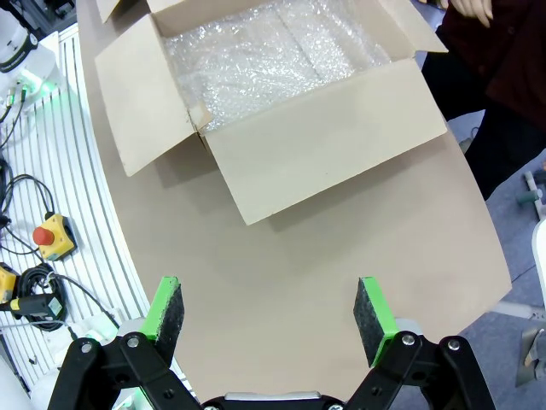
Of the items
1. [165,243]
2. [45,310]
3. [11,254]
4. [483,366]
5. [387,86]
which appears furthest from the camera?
[483,366]

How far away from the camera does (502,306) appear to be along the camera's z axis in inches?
26.35

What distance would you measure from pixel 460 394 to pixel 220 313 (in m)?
0.413

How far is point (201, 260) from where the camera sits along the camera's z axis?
1.500ft

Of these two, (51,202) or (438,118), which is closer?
(438,118)

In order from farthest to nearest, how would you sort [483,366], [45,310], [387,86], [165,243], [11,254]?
[483,366] → [11,254] → [45,310] → [165,243] → [387,86]

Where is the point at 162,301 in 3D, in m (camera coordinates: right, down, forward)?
(-0.046, 0.037, 0.119)

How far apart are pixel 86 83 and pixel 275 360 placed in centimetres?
60.8

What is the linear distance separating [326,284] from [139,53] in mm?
465

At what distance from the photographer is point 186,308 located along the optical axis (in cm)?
44.6

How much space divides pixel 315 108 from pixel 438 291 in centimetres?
35.8

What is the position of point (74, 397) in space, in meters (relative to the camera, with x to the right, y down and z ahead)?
(-0.058, 0.054, 0.065)

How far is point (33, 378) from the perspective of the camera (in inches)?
21.32

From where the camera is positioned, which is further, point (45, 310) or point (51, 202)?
point (51, 202)

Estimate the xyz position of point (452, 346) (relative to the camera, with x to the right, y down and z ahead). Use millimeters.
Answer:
(62, 47, 88)

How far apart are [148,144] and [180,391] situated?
37.7cm

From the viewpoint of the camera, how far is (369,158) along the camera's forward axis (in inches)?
16.13

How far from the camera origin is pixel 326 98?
40.3 centimetres

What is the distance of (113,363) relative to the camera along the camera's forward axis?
8.7cm

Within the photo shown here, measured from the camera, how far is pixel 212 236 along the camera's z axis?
0.463 metres

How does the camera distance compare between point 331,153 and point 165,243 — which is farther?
point 165,243

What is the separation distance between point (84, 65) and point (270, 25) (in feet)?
1.262

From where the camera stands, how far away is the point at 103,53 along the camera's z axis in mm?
417
